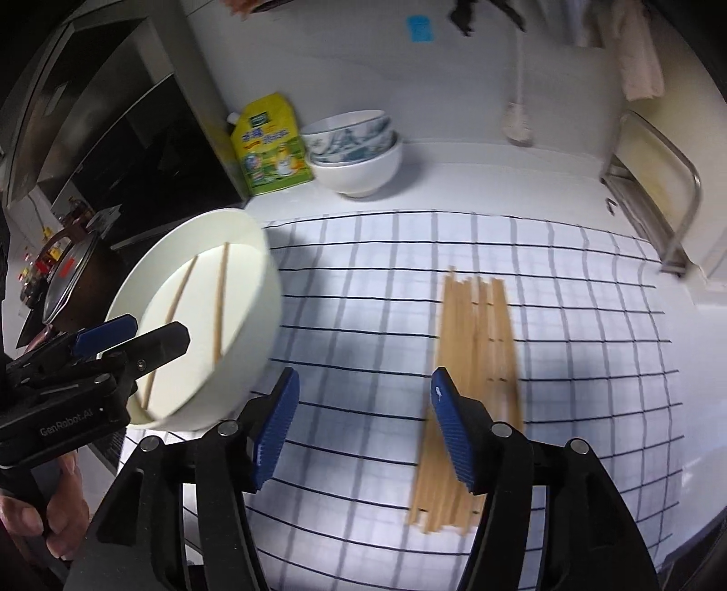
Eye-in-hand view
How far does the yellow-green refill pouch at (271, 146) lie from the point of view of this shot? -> About 40.7 cm.
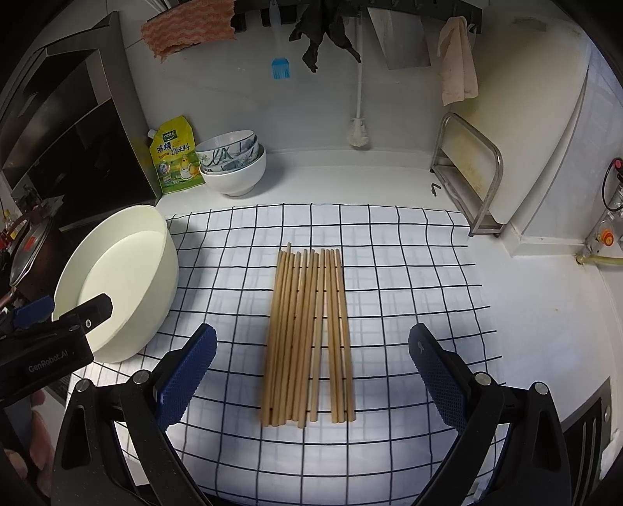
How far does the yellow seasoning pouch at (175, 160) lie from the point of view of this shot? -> About 45.5 cm.
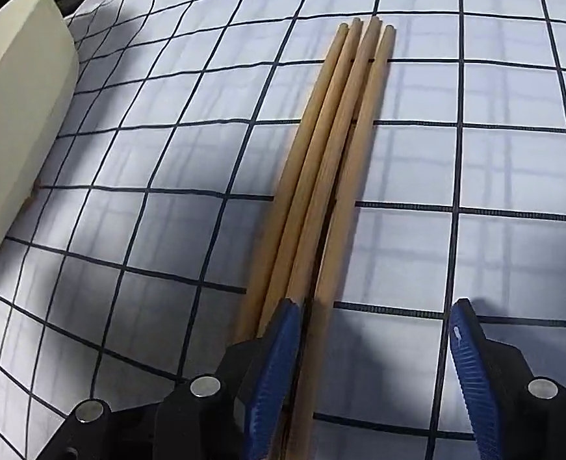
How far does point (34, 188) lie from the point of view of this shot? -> About 24.0 cm.
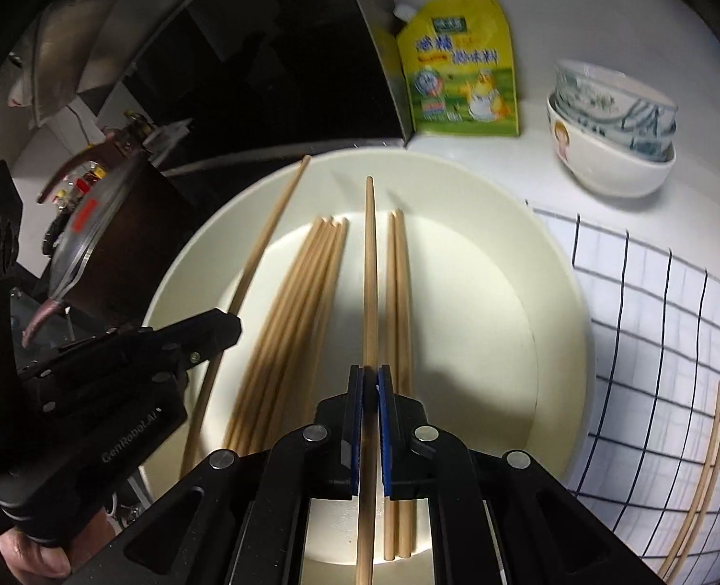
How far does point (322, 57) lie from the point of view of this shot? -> About 23.8 cm.
